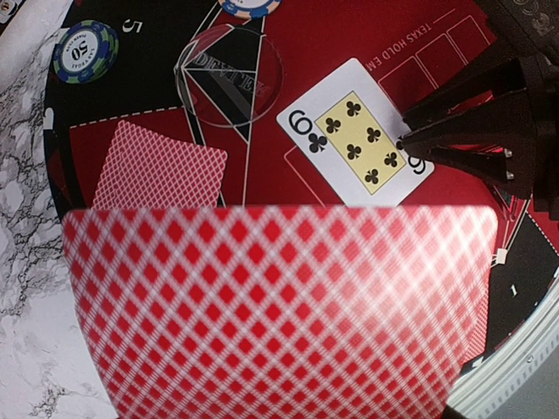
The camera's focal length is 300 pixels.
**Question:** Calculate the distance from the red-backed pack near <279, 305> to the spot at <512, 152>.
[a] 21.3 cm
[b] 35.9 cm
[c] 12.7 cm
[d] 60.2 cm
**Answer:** c

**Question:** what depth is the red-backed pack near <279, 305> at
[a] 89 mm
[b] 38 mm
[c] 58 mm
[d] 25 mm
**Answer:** b

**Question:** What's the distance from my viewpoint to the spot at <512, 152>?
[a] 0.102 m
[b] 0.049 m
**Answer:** a

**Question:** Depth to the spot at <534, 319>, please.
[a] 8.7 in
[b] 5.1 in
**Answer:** a

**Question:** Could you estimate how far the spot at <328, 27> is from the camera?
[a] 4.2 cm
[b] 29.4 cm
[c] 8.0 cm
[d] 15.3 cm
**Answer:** d

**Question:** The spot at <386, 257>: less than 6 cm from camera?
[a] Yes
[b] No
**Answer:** a

